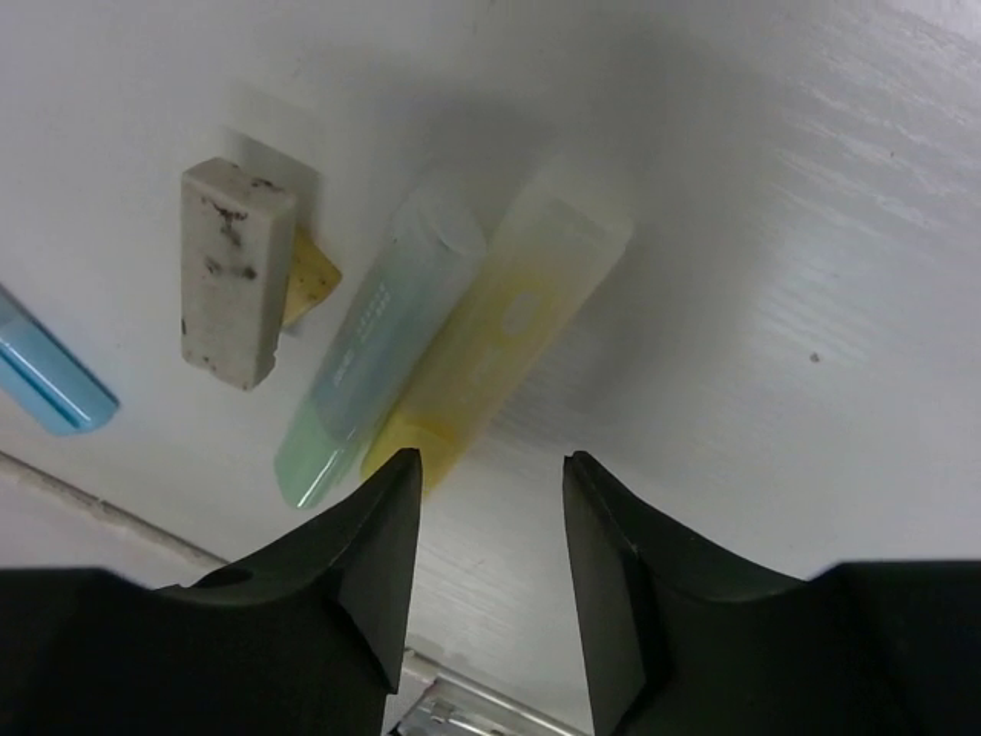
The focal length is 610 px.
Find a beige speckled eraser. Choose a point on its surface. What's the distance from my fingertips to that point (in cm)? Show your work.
Where the fingertips would meet: pixel (490, 463), depth ~ 14.9 cm
Beige speckled eraser: pixel (236, 215), depth ~ 11.9 cm
Forward = object depth - fingertip depth = 11.9 - 14.9 = -3.0 cm
Right of the fingertips ~ -5.0 cm
Down from the fingertips ~ -5.3 cm
Distance = sqrt(forward**2 + right**2 + down**2) = sqrt((-3.0)**2 + (-5.0)**2 + (-5.3)**2) = 7.9 cm
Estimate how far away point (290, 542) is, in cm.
8.9
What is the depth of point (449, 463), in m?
0.17
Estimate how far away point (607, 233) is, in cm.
12.3
